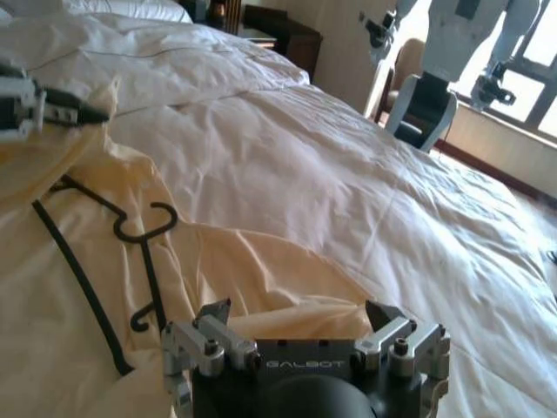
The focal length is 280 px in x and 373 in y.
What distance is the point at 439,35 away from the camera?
4.248ft

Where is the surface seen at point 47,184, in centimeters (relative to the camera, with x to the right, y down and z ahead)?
(-37.3, -3.6, 44.5)

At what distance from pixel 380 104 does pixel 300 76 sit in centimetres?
181.1

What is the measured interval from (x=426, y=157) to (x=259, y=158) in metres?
0.795

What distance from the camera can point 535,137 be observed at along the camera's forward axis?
10.782 ft

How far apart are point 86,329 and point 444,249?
69.8 cm

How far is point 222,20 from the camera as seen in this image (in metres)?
1.993

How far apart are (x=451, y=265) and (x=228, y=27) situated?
191.1 centimetres

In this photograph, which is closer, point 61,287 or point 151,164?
point 61,287

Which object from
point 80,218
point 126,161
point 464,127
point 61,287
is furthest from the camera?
point 464,127

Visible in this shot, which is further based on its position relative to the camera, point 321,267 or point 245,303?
point 321,267

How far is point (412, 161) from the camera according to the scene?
110.0cm

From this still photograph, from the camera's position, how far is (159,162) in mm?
598

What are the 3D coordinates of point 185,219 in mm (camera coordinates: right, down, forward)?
(-174, 6, 512)

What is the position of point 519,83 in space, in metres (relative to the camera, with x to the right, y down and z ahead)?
(2.858, -1.187, 3.389)

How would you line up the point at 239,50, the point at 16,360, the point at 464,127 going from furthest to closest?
the point at 464,127 > the point at 239,50 > the point at 16,360

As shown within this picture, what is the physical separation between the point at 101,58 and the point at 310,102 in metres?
0.787

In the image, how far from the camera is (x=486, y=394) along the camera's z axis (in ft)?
1.372

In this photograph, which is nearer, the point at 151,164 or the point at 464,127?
the point at 151,164

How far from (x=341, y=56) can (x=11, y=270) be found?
10.356 feet

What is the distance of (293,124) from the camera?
98.5 cm

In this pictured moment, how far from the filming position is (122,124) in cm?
66.1

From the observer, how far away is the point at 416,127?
5.060ft
